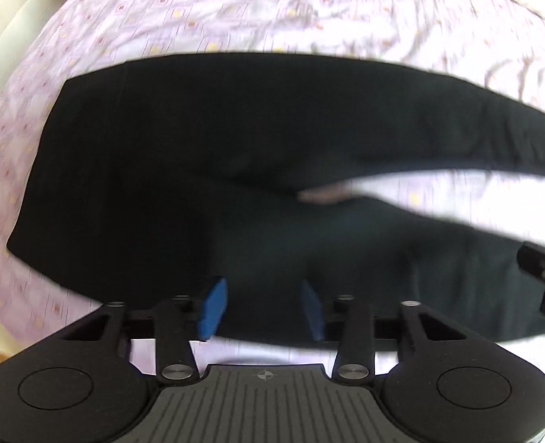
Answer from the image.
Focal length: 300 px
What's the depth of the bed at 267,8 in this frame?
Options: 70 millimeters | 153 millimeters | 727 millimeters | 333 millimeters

333 millimeters

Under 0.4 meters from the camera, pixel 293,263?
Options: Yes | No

Yes

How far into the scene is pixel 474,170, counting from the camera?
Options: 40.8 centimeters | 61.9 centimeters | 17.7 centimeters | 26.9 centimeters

26.9 centimeters

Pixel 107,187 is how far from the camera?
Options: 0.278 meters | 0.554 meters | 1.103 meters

0.278 meters

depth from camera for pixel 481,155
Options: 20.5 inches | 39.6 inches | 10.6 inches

10.6 inches

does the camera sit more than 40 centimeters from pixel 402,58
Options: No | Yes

No

